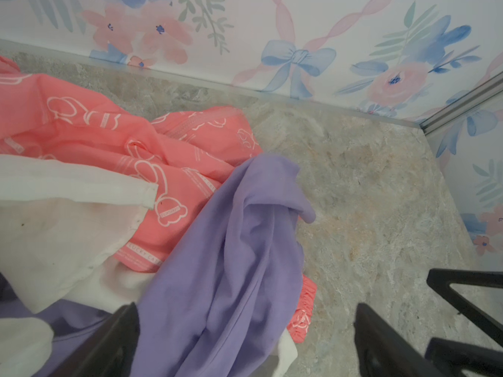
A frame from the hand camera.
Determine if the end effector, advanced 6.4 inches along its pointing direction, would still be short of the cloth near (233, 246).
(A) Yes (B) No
(B)
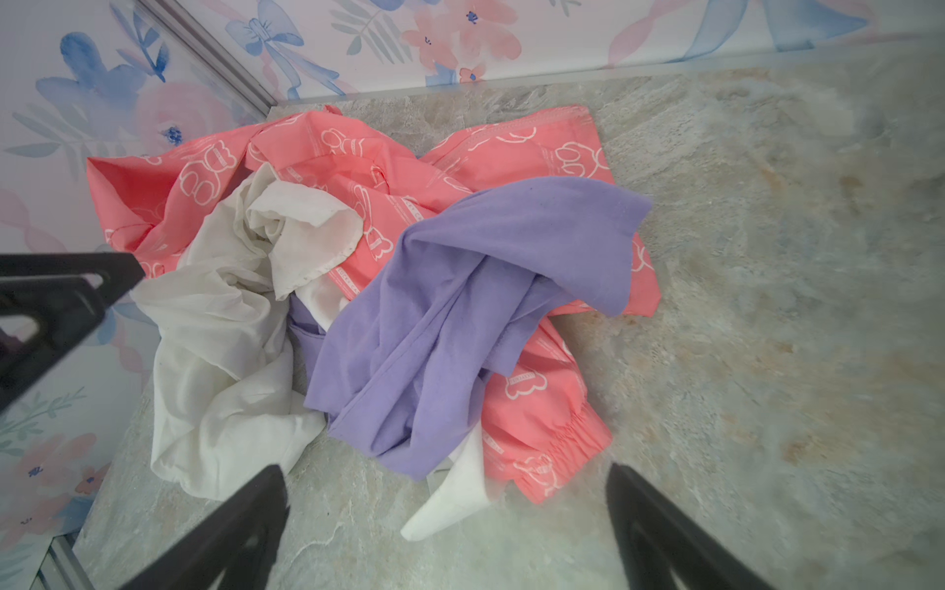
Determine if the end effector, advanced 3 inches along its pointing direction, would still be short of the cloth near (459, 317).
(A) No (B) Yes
(B)
